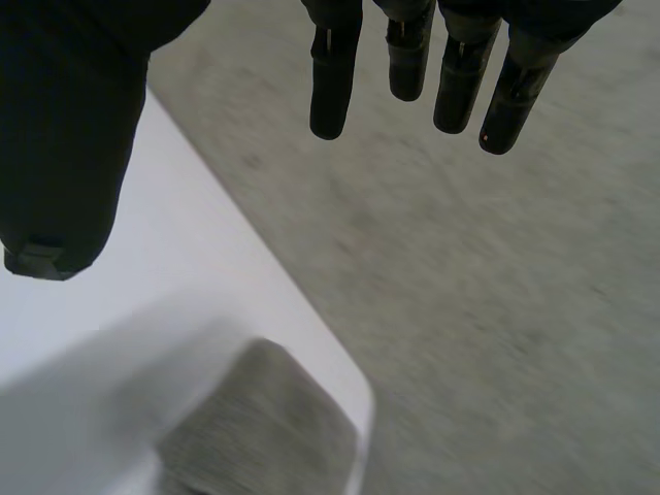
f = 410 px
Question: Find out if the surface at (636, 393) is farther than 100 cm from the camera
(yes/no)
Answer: no

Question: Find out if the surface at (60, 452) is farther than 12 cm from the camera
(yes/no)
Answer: yes

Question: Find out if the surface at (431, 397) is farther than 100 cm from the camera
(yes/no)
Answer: no

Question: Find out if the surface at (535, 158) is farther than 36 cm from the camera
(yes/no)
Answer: yes

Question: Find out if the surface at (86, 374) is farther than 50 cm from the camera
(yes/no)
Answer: no

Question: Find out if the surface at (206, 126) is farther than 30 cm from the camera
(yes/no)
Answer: yes

